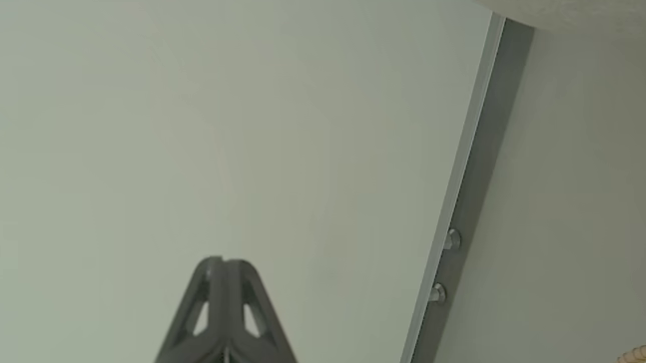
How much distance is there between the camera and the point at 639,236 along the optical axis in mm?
577

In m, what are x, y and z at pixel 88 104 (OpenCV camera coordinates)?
(-0.284, -0.098, 0.566)

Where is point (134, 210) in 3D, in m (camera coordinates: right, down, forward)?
(-0.254, 0.039, 0.632)

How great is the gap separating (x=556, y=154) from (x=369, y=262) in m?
0.280

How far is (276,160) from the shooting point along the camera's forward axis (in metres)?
0.670

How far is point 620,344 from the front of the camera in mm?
587

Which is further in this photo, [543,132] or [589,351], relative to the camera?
[543,132]

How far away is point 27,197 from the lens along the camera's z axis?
577mm

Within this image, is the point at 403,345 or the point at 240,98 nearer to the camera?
the point at 240,98

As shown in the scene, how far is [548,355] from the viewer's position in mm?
684

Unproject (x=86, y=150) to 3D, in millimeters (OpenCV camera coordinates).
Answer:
(-298, -43, 583)

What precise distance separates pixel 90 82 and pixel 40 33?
0.250 ft

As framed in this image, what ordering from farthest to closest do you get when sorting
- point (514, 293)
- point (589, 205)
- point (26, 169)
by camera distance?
1. point (514, 293)
2. point (589, 205)
3. point (26, 169)

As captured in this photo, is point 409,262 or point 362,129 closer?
point 362,129

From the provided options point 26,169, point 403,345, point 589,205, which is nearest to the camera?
point 26,169

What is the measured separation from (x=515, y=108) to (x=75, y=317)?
2.295 ft

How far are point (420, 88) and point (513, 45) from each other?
0.145 m

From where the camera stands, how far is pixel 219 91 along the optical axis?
61.3cm

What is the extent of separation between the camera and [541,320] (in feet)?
2.282

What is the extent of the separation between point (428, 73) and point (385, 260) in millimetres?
280

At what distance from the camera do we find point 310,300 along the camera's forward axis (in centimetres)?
77.6

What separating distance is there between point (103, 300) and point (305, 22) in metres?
0.473

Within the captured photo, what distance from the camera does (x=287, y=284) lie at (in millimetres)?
753
